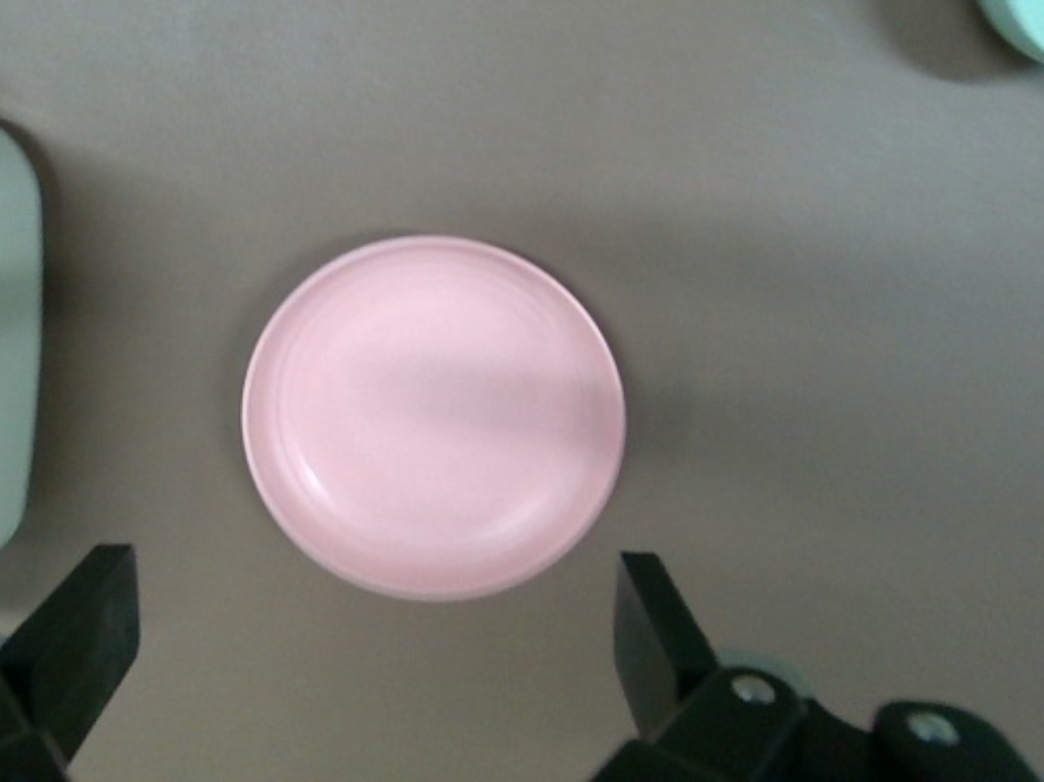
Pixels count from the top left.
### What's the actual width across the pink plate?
I'd say 202 mm.

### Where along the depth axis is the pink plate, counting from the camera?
Its depth is about 443 mm.

